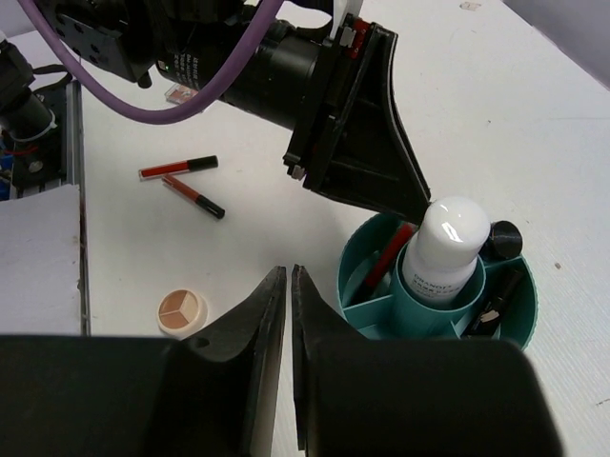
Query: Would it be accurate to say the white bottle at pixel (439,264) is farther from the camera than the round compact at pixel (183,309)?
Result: no
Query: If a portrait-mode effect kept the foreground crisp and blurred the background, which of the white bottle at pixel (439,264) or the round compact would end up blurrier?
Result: the round compact
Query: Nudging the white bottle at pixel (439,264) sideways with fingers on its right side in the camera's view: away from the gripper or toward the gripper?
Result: toward the gripper
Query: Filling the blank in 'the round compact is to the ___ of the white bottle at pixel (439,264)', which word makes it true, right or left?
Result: left
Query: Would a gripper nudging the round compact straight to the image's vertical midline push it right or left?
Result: right
